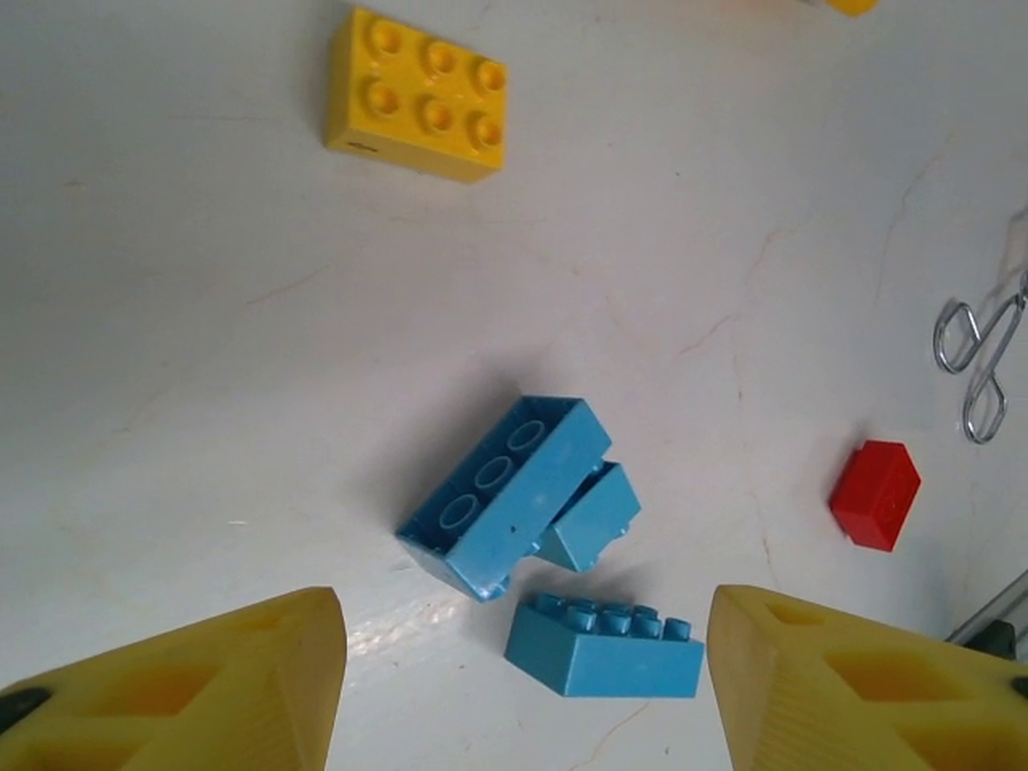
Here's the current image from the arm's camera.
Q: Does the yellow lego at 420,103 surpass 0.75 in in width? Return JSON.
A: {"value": true}
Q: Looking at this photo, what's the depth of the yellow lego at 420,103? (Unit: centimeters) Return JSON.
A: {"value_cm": 17.1}
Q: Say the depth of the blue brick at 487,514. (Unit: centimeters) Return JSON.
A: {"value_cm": 17.2}
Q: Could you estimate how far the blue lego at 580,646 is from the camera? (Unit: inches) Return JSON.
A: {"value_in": 7.5}
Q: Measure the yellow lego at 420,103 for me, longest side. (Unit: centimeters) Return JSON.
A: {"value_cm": 5.0}
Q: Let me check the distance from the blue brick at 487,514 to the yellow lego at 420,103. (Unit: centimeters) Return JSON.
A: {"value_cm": 11.3}
